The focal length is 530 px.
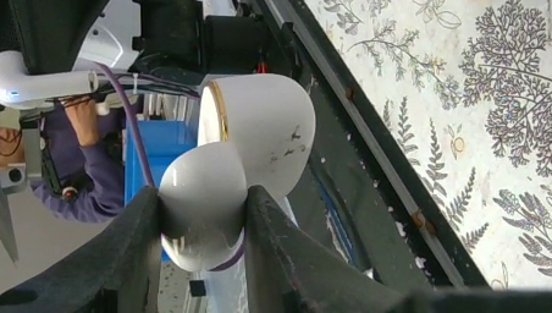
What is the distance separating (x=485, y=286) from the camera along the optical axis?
0.283 metres

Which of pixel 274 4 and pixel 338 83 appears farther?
pixel 274 4

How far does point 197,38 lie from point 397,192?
26.7 cm

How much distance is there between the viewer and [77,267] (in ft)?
0.275

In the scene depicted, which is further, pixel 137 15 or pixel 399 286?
pixel 137 15

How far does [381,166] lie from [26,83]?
27.4cm

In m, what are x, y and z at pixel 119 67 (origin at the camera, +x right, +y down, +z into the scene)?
(-0.152, -0.085, 0.492)

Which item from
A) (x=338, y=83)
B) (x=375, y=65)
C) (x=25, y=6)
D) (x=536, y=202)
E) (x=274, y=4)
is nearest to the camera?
(x=25, y=6)

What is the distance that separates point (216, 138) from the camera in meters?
0.140

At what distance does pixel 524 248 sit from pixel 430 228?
7.1 centimetres

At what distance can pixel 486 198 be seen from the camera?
276mm

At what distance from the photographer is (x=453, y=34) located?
0.967ft

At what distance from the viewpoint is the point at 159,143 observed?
0.920 metres

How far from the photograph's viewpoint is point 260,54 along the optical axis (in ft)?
1.799

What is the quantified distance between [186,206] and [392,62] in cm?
25.5

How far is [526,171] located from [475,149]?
0.034 meters

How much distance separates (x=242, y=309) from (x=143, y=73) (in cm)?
32.8

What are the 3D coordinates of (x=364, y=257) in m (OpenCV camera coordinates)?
(0.060, 0.070, 0.386)

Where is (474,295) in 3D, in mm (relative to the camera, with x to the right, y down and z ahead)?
(12, 9, 36)

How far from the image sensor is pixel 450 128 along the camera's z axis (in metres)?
0.300

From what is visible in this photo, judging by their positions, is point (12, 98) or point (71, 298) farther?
point (12, 98)

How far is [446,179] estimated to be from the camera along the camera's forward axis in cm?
30.4

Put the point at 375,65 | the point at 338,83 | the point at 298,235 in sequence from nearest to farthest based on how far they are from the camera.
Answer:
1. the point at 298,235
2. the point at 375,65
3. the point at 338,83
